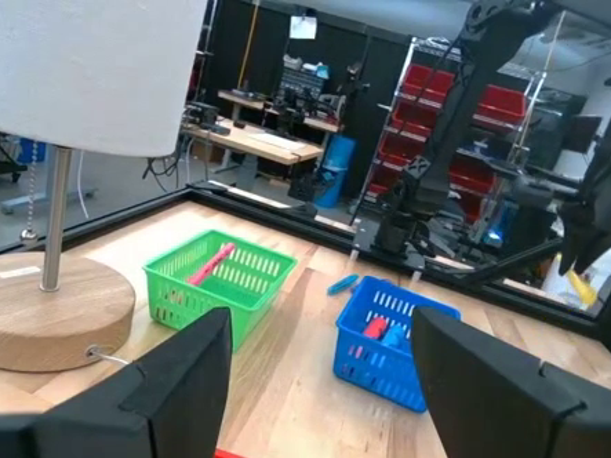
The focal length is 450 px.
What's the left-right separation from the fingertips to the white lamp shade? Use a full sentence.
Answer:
Centering the tool tip on the white lamp shade calls for a sideways translation of 14.2 cm to the left.
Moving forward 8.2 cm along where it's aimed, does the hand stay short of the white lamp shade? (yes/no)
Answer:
Yes.
